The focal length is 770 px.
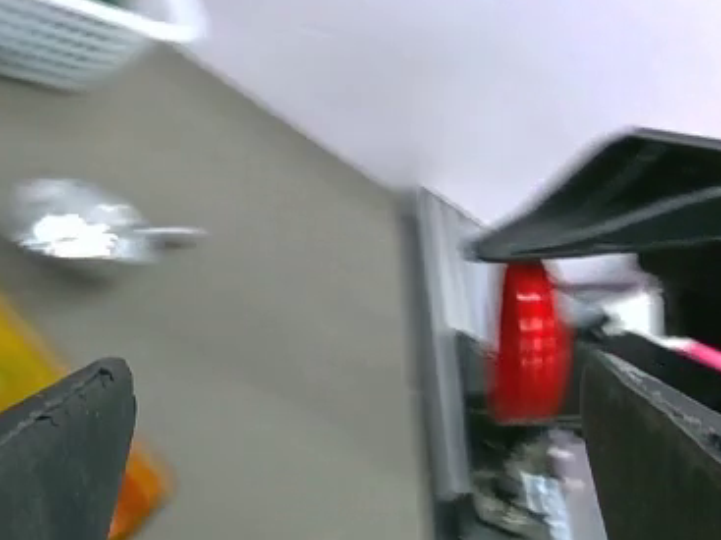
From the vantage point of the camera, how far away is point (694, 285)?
291mm

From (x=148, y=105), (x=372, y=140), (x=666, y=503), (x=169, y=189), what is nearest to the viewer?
(x=666, y=503)

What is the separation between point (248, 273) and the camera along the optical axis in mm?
589

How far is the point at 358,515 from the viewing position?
52.2 cm

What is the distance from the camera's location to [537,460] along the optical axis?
0.71 metres

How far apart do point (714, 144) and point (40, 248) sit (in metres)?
0.32

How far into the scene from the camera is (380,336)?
2.160ft

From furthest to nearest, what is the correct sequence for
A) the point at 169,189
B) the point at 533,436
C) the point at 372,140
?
1. the point at 372,140
2. the point at 533,436
3. the point at 169,189

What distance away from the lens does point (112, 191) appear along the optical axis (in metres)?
0.54

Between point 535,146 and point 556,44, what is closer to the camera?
point 556,44

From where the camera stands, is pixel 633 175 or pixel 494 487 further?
pixel 494 487

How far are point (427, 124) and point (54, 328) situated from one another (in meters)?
0.50

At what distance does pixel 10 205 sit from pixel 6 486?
0.42m

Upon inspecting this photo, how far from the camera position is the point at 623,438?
0.409 feet

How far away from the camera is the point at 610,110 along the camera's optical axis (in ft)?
2.68

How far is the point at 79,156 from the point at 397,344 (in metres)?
0.30

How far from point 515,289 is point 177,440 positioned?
0.27 meters

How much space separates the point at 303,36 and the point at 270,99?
6.9 cm

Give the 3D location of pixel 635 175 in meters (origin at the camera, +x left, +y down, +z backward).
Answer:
(-0.098, -0.034, -0.275)

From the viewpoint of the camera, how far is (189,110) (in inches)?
26.05

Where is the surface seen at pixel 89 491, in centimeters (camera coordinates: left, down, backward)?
(4.5, 3.7, -12.5)

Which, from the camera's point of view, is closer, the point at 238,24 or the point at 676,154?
the point at 676,154

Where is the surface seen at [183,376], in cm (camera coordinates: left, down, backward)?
(11.3, 6.8, -48.7)
